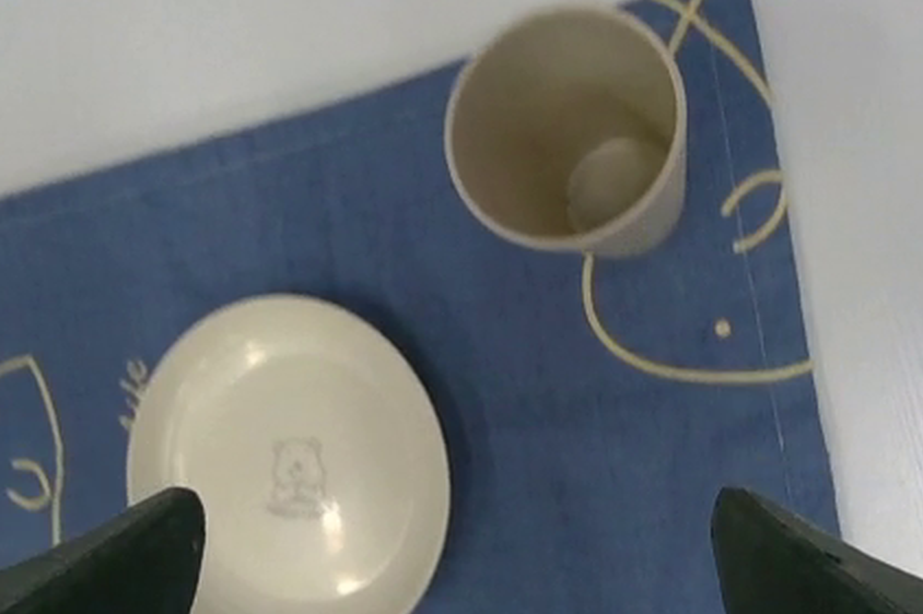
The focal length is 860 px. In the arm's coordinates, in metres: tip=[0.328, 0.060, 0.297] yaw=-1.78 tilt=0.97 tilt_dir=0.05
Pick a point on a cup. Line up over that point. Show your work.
Cup: at (567, 112)
Where the gripper would land: (664, 450)
Offset right in the image ≈ -0.034 m
Offset up in the image ≈ 0.151 m
Image right, in the arm's axes = (cos(yaw), sin(yaw)) = (cos(-1.78), sin(-1.78)) = (-0.208, -0.978)
Image up, in the arm's axes = (-sin(yaw), cos(yaw)) = (0.978, -0.208)
Move = offset right × image right + offset up × image up = -0.034 × (-0.208, -0.978) + 0.151 × (0.978, -0.208) = (0.155, 0.002) m
Goal = tip + move = (0.328, 0.060) + (0.155, 0.002) = (0.483, 0.062) m
Length of the move = √(0.155² + 0.002²) = 0.155 m
Already lined up (within 0.02 m)? 0.155 ≥ 0.02, so no
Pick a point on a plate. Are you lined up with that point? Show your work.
Plate: at (285, 411)
Where the gripper would land: (664, 450)
Offset right in the image ≈ -0.207 m
Offset up in the image ≈ 0.018 m
Image right, in the arm's axes = (cos(yaw), sin(yaw)) = (cos(-1.78), sin(-1.78)) = (-0.208, -0.978)
Image up, in the arm's axes = (-sin(yaw), cos(yaw)) = (0.978, -0.208)
Move = offset right × image right + offset up × image up = -0.207 × (-0.208, -0.978) + 0.018 × (0.978, -0.208) = (0.061, 0.199) m
Goal = tip + move = (0.328, 0.060) + (0.061, 0.199) = (0.389, 0.259) m
Length of the move = √(0.061² + 0.199²) = 0.208 m
Lined up (within 0.02 m)? 0.208 ≥ 0.02, so no
